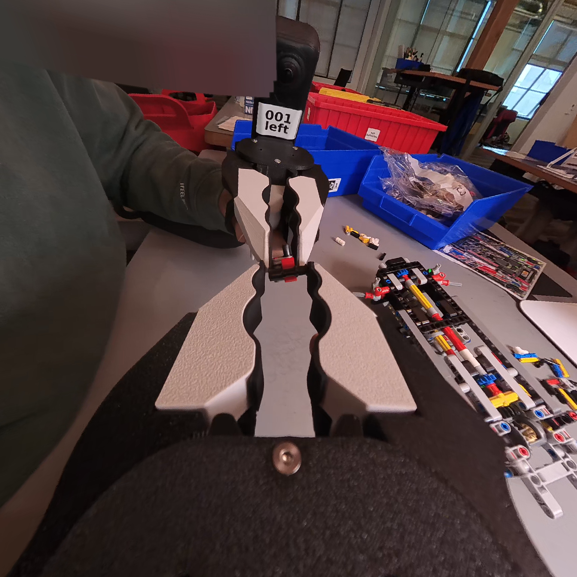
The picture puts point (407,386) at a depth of 6.8 cm.
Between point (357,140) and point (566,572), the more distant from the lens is point (357,140).
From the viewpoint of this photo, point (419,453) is 5.4 cm away.
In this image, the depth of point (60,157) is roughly 21.4 cm.
